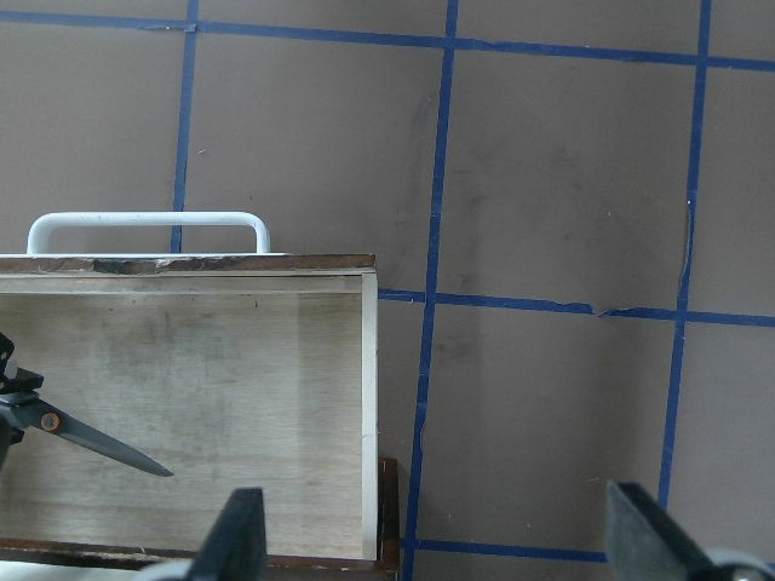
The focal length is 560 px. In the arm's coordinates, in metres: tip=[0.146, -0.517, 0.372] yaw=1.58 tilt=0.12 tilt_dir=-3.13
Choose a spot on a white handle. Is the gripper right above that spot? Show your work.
White handle: at (50, 223)
Spot straight below the gripper: (407, 361)
Gap right in the image ≈ -0.245 m
Gap up in the image ≈ 0.115 m
Image right, in the arm's axes = (cos(yaw), sin(yaw)) = (cos(1.58), sin(1.58)) = (-0.009, 1.000)
Image up, in the arm's axes = (-sin(yaw), cos(yaw)) = (-1.000, -0.009)
Move = gap right · image right + gap up · image up = -0.245 · (-0.009, 1.000) + 0.115 · (-1.000, -0.009) = (-0.113, -0.246) m
Target = tip + move = (0.146, -0.517) + (-0.113, -0.246) = (0.033, -0.763) m
Distance to move = √((-0.113)² + (-0.246)²) = 0.271 m
Lined up (within 0.02 m)? 0.271 ≥ 0.02, so no
